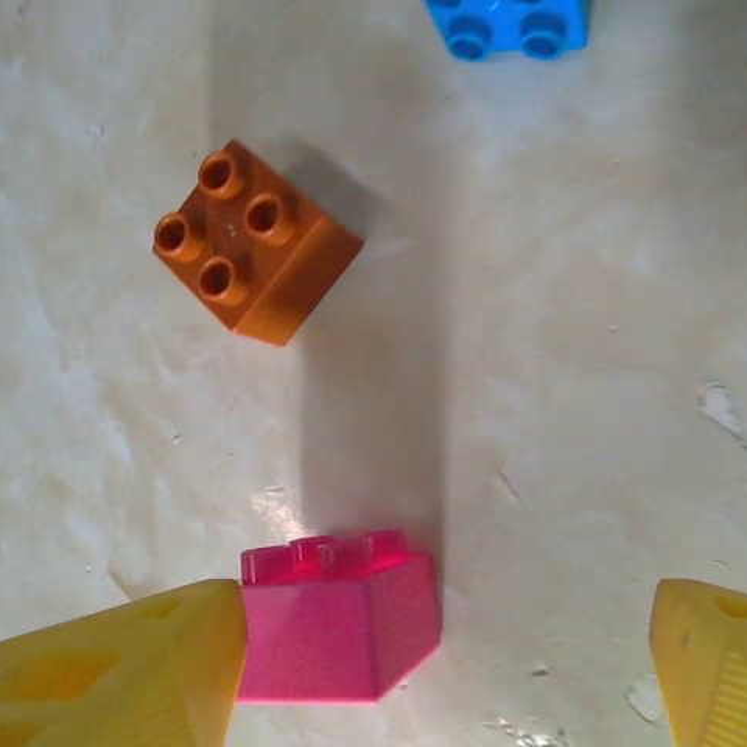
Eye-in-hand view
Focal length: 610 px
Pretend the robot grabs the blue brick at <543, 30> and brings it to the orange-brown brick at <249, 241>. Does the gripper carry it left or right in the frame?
left
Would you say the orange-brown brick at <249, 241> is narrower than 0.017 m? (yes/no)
no
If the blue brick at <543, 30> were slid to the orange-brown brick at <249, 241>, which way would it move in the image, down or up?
down
